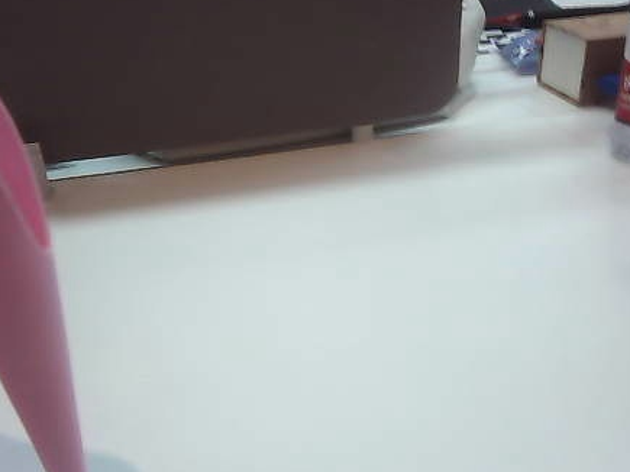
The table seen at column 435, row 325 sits 0.417 m from the camera.
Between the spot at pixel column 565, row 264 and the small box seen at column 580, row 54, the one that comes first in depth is the spot at pixel column 565, row 264.
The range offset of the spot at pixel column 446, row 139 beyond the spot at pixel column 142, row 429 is 0.377 m.
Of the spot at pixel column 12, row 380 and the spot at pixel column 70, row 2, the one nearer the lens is the spot at pixel column 12, row 380.
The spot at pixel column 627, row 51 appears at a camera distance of 0.602 m.
